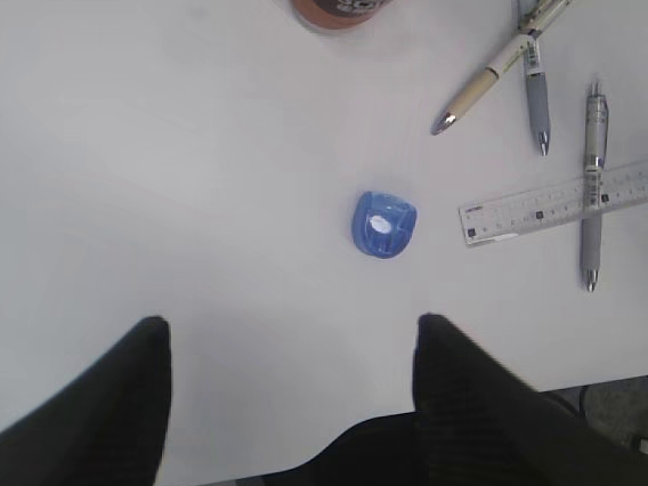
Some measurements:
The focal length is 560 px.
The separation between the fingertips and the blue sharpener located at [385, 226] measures 0.239 metres.
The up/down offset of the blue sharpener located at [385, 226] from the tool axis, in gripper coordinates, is 0.064 metres down.
